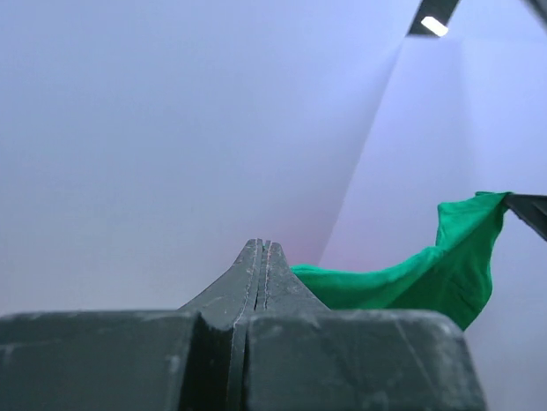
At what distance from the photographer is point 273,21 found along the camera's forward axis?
79.4 centimetres

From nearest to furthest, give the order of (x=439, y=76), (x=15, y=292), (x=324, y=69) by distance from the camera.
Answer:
(x=15, y=292), (x=324, y=69), (x=439, y=76)

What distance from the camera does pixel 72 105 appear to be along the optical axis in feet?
2.17

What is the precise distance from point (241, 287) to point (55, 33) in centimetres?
70.4

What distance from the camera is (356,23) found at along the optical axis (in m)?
0.92

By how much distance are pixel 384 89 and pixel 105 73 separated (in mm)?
804

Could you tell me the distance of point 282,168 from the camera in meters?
1.00

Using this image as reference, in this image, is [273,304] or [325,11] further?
[325,11]

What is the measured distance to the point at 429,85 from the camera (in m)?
1.03

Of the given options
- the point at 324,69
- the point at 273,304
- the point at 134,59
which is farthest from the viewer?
the point at 324,69

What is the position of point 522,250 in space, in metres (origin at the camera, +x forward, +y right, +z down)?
(0.783, 0.579, 0.105)

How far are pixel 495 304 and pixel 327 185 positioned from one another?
1.851ft

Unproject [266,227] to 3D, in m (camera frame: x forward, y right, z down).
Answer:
(1.062, -0.021, 0.067)

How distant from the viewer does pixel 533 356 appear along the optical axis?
0.75 meters

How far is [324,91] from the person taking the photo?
95.8 cm

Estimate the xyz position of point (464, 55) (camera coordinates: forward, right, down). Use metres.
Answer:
(0.954, 0.536, -0.421)

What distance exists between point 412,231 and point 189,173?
2.133 ft

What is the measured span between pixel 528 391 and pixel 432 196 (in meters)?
0.51

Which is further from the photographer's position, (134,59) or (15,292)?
(15,292)

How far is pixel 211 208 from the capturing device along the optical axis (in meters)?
0.93

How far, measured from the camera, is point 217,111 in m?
0.82

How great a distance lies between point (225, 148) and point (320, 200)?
403 mm

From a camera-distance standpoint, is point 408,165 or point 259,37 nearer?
point 259,37
